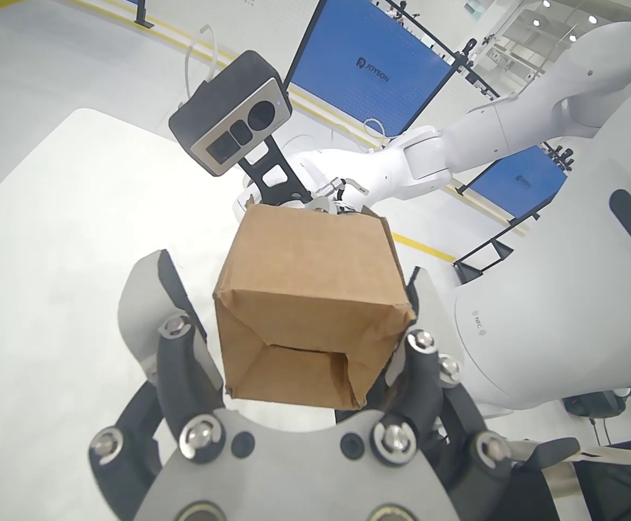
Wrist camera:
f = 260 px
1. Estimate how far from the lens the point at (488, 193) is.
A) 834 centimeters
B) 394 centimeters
B)
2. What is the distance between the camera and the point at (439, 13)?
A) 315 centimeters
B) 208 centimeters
A)
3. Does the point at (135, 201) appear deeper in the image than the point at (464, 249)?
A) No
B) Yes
A)
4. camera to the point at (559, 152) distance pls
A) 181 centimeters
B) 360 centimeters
B)
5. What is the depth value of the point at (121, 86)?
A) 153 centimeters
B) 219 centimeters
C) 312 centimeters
A)
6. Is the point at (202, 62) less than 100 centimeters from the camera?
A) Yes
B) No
B)
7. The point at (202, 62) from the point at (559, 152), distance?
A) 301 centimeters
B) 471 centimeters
B)
